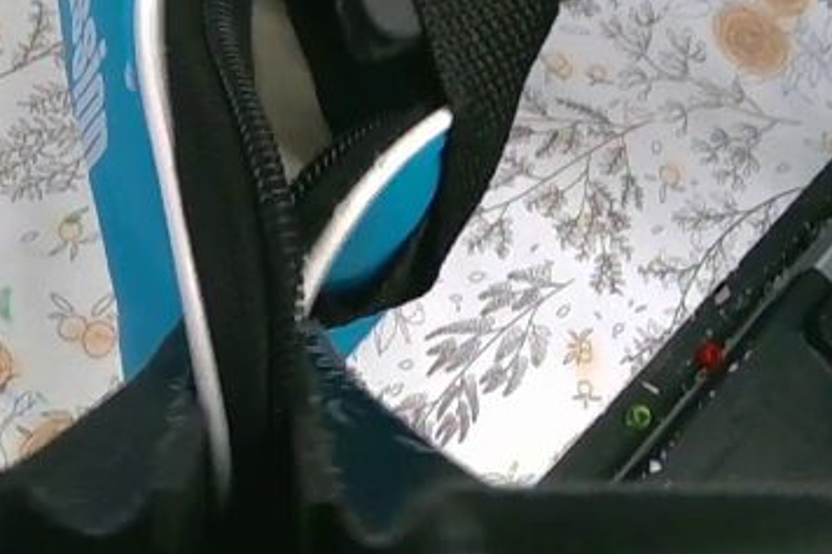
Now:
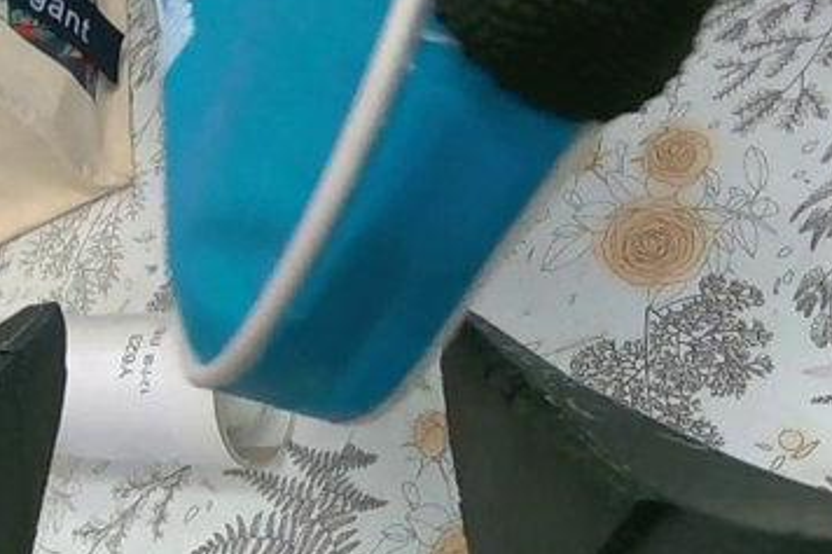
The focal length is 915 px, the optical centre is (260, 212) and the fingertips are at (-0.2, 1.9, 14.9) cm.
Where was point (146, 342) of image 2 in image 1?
out of view
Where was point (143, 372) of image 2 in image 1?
out of view
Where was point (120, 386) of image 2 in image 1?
out of view
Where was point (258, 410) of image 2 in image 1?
out of view
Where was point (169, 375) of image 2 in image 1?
out of view
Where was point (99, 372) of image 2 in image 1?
out of view
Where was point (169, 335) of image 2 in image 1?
out of view
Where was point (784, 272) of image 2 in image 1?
[395, 383]
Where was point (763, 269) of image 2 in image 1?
[380, 371]
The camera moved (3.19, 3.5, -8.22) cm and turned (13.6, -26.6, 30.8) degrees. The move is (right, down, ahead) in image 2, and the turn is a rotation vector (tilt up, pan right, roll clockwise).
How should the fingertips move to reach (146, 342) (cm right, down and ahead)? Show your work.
Same point in image 1: out of view, so can't triangulate
Depth ≈ 37.4 cm
Right of the camera = (x - centre x) × depth / focal length = (146 - 260) × 37.4 / 915 = -4.7 cm
Down from the camera = (y - centre y) × depth / focal length = (342 - 212) × 37.4 / 915 = 5.3 cm
From the fingertips = (right, down, depth) - fingertips = (-4.7, 5.3, 37.4) - (-0.2, 1.9, 14.9) = (-4.5, 3.4, 22.5) cm
Between the fingers? no
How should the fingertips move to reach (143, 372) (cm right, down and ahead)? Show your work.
Same point in image 1: out of view, so can't triangulate
Depth ≈ 36.6 cm
Right of the camera = (x - centre x) × depth / focal length = (143 - 260) × 36.6 / 915 = -4.7 cm
Down from the camera = (y - centre y) × depth / focal length = (372 - 212) × 36.6 / 915 = 6.4 cm
From the fingertips = (right, down, depth) - fingertips = (-4.7, 6.4, 36.6) - (-0.2, 1.9, 14.9) = (-4.5, 4.5, 21.7) cm
Between the fingers? no
